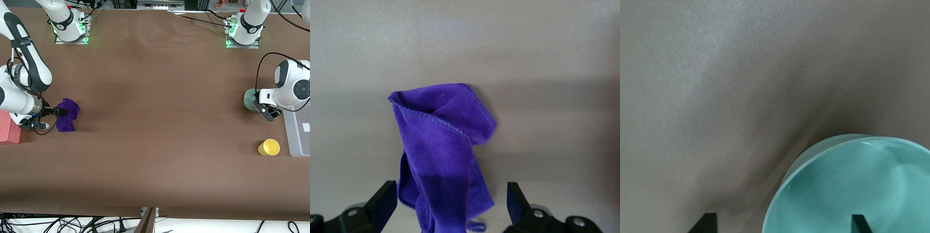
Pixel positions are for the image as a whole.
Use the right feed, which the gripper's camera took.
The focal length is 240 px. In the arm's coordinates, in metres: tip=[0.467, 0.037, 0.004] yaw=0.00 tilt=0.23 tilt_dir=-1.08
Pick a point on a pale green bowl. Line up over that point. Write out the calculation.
Pale green bowl: pixel (861, 207)
Going straight down, the gripper lands at: (784, 216)
Error right in the picture ~ 0.061 m
Error up in the picture ~ -0.010 m, ignoring height (the point only appears above the landing spot because of the viewpoint)
Picture right, in the arm's axes = (cos(yaw), sin(yaw)) = (cos(0.00), sin(0.00)) = (1.000, 0.000)
Picture up, in the arm's axes = (-sin(yaw), cos(yaw)) = (0.000, 1.000)
Move = error right * picture right + error up * picture up = 0.061 * (1.000, 0.000) + (-0.010) * (0.000, 1.000) = (0.061, -0.010) m
Goal = tip + move = (0.467, 0.037) + (0.061, -0.010) = (0.528, 0.027) m
Distance to move = sqrt(0.061**2 + (-0.010)**2) = 0.062 m
Lined up already (within 0.02 m)? 0.062 >= 0.02, so no
